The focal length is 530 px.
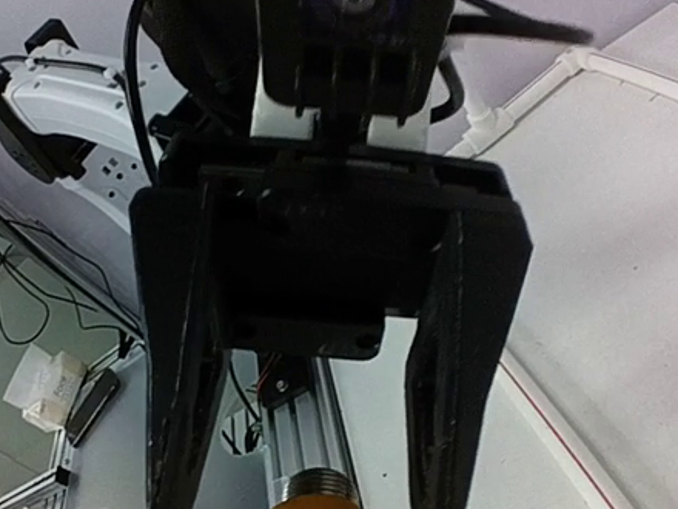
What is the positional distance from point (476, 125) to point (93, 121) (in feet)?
1.670

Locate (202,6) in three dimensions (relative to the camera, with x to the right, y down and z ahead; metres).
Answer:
(-0.051, -0.096, 0.185)

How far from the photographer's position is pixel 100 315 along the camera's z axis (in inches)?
32.80

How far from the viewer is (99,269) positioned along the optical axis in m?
0.780

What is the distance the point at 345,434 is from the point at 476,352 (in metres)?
0.443

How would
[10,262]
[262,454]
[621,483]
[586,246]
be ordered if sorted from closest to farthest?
[621,483] → [586,246] → [262,454] → [10,262]

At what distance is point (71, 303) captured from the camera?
81.6cm

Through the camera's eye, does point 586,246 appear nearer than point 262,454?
Yes

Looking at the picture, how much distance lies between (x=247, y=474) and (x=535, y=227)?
0.425 meters

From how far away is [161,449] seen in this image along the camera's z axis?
10.6 cm

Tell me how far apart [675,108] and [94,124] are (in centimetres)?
61.0

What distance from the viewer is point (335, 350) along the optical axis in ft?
0.574

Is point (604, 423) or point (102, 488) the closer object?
point (604, 423)

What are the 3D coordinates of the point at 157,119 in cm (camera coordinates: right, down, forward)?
(-10.4, -7.9, 29.1)

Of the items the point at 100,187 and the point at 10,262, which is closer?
the point at 100,187

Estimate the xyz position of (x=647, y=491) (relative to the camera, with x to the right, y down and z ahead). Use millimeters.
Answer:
(233, 171, 323)

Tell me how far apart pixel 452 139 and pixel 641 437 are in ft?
1.653

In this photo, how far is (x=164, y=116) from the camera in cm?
29.1

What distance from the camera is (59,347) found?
35.15 inches

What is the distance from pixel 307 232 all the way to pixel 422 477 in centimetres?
6.9

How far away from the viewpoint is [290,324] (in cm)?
16.8

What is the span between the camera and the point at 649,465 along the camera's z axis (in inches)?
13.19

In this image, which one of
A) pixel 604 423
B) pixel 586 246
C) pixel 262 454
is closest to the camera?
pixel 604 423
